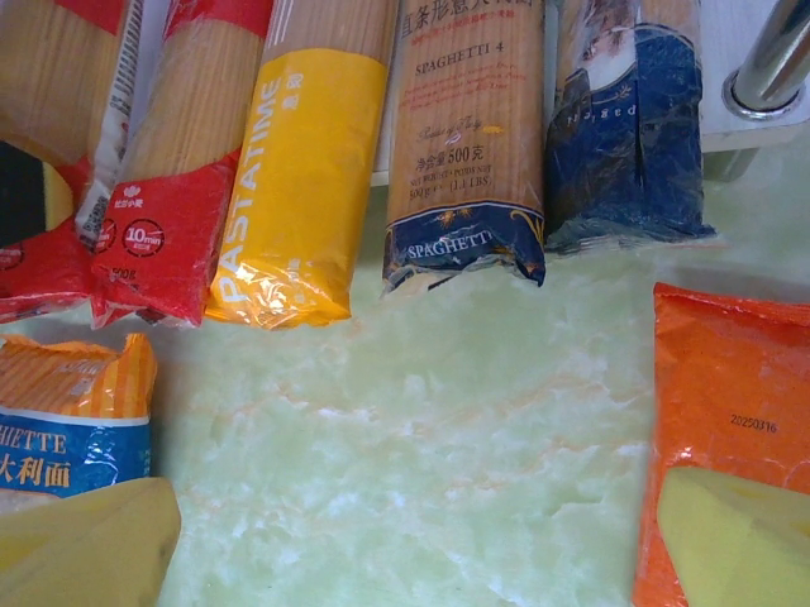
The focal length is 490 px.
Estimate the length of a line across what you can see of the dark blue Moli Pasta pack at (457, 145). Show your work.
Physical size ≈ 7.0 cm
Opposite edges: (395, 145), (541, 145)
Size in pixels = 541 - 395 = 146 px
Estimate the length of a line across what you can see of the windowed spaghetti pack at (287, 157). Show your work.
Physical size ≈ 7.3 cm
Opposite edges: (242, 150), (372, 170)
Size in pixels = √((372 - 242)² + (170 - 150)²) = 132 px
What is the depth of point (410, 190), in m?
0.23
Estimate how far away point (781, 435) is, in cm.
20.2
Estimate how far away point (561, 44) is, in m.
0.23
